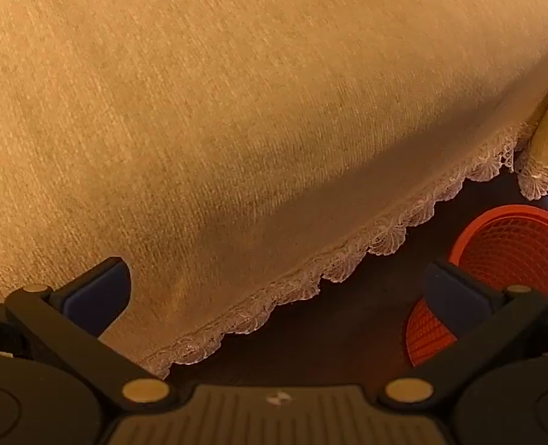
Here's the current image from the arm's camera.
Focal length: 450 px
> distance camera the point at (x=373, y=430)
About 0.06 meters
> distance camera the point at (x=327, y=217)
About 0.24 meters
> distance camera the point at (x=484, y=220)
About 0.41 meters
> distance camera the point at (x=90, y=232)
About 0.15 meters
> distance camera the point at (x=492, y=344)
About 0.08 meters
